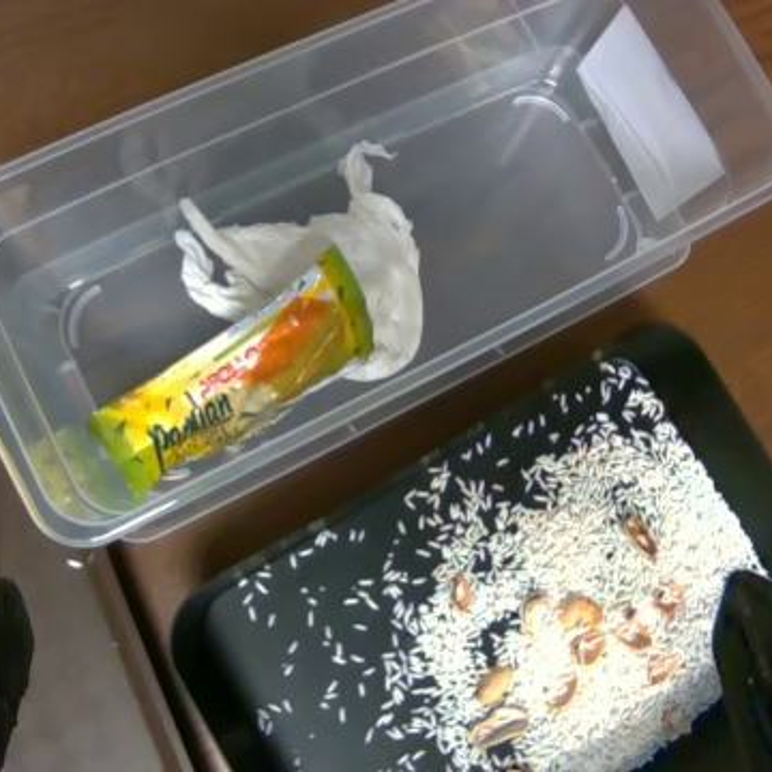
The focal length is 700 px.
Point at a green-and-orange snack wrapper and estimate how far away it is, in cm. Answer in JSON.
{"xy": [200, 408], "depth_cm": 30.9}
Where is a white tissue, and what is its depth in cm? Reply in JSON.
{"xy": [262, 254], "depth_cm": 31.7}
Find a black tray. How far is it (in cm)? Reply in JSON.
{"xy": [224, 657], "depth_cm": 31.5}
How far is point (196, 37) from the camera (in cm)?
37.0
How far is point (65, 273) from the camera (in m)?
0.326
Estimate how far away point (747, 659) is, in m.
0.088
